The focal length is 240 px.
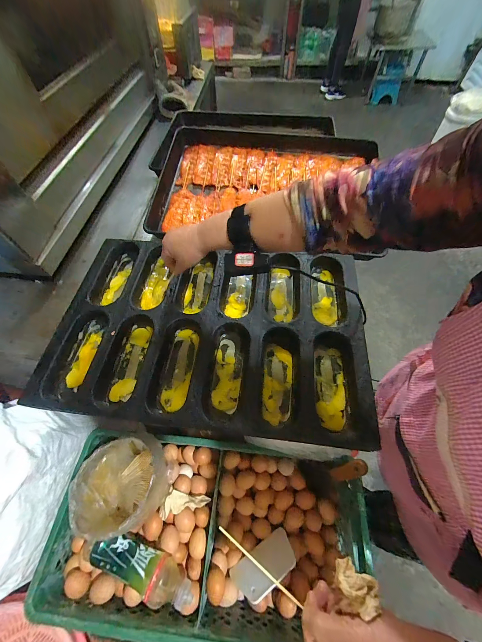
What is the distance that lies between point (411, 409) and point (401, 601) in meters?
0.974

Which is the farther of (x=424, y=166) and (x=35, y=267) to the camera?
(x=35, y=267)

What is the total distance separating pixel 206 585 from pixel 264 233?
2.375ft

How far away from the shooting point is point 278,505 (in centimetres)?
60.1

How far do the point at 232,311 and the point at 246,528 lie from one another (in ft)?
1.821

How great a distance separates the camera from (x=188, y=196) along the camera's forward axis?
0.674 meters

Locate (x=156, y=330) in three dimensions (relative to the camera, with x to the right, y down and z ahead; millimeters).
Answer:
(-168, 19, 476)

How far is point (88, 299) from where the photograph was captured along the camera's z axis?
0.513 meters

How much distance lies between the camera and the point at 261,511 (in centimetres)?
60.6

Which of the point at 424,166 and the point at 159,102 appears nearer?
the point at 424,166

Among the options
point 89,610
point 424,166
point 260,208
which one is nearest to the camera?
point 424,166

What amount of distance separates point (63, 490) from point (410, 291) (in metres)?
1.748

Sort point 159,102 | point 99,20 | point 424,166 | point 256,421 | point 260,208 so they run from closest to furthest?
point 424,166, point 260,208, point 256,421, point 99,20, point 159,102

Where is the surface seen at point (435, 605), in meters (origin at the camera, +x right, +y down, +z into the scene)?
(0.634, 0.926, 0.778)

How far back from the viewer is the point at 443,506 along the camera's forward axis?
31.0 cm

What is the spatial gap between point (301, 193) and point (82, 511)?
2.216 ft

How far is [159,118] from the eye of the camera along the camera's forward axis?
103.4 cm

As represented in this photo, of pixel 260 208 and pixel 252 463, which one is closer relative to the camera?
pixel 260 208

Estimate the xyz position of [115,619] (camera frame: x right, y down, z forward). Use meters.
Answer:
(-0.236, 0.561, 0.448)

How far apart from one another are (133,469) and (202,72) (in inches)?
73.10

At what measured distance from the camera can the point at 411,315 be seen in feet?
4.419

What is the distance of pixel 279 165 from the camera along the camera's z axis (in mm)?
717

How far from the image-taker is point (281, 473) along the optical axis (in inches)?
24.51
